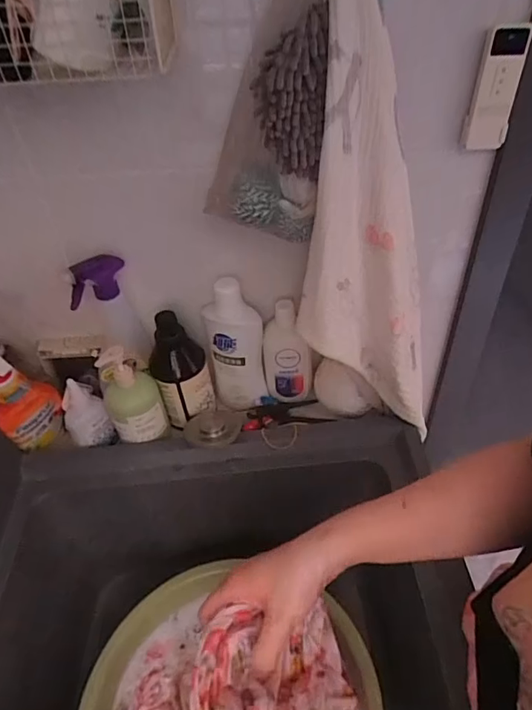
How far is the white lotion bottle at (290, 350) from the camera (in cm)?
74.5
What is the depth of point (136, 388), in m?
0.66
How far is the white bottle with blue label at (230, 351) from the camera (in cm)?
74.3
